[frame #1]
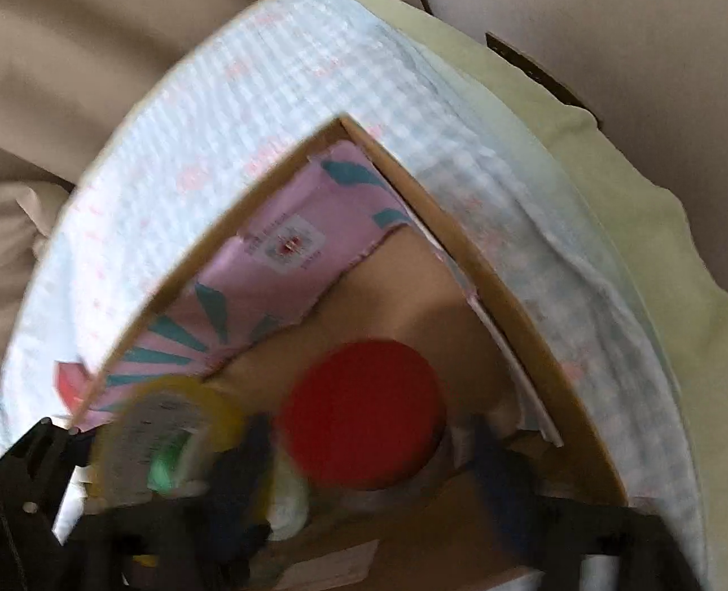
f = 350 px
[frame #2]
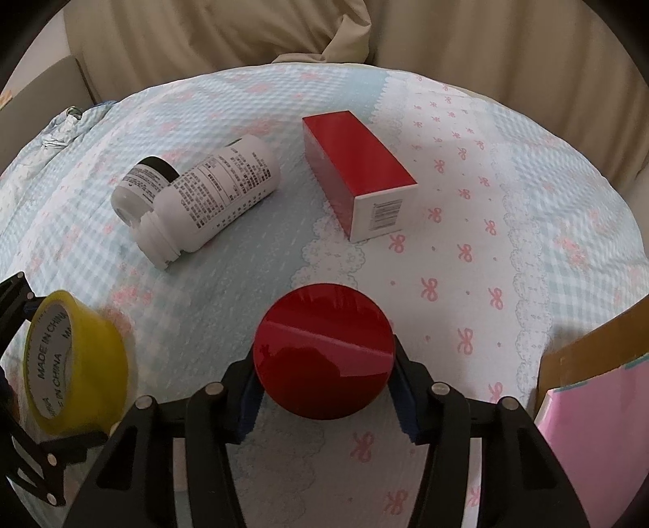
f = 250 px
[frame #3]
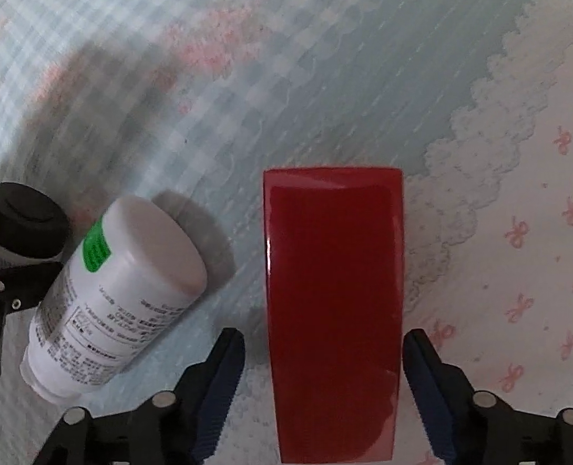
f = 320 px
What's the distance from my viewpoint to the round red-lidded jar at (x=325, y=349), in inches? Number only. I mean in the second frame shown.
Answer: 3.5
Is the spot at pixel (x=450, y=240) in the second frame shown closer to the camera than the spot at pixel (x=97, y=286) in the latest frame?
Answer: no
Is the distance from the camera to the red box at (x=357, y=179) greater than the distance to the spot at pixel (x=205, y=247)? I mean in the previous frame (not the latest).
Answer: no
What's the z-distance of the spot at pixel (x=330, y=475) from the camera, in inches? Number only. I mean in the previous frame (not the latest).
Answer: 3.6
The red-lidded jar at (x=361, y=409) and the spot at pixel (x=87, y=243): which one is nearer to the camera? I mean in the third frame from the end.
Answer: red-lidded jar at (x=361, y=409)
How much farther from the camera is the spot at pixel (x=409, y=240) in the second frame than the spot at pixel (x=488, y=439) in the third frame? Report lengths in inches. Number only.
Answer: 4.0
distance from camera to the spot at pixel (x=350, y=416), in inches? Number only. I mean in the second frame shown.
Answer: 4.1
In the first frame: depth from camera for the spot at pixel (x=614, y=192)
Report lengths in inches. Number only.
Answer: 6.8
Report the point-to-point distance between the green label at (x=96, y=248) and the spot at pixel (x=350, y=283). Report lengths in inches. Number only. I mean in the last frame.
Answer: 3.3
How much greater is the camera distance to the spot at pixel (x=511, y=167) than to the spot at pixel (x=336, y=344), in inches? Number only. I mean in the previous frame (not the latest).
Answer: 4.3
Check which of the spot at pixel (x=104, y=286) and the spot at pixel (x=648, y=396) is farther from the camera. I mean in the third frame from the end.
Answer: spot at pixel (x=104, y=286)
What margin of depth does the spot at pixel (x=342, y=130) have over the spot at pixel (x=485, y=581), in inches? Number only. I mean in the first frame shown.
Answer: 2.1
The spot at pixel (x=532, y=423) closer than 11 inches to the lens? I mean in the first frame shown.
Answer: yes
